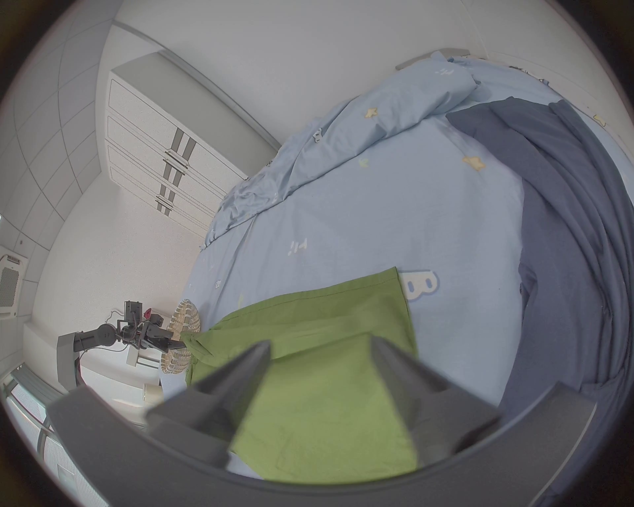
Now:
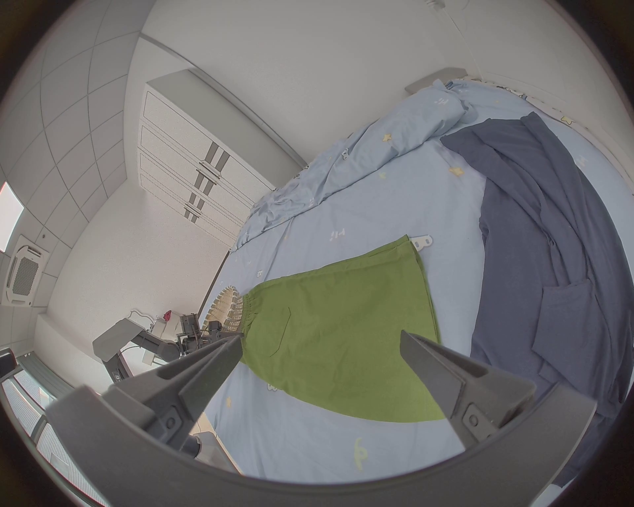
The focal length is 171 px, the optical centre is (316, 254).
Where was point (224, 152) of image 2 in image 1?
[190, 138]
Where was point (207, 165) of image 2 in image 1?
[174, 154]
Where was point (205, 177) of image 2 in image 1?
[173, 167]
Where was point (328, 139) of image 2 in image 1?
[307, 121]
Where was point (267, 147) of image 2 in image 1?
[239, 131]
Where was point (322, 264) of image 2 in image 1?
[276, 290]
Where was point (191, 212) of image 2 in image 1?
[163, 205]
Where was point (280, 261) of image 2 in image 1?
[237, 273]
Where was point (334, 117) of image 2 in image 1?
[315, 97]
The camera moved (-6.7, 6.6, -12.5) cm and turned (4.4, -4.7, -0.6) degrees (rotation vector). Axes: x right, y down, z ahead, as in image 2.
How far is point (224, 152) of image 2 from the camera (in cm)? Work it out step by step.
Same point in image 1: (190, 138)
Lens distortion: too large to triangulate
Estimated depth ≈ 113.9 cm
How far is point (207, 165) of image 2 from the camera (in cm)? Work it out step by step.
Same point in image 1: (174, 154)
Lens distortion: too large to triangulate
Estimated depth ≈ 126.1 cm
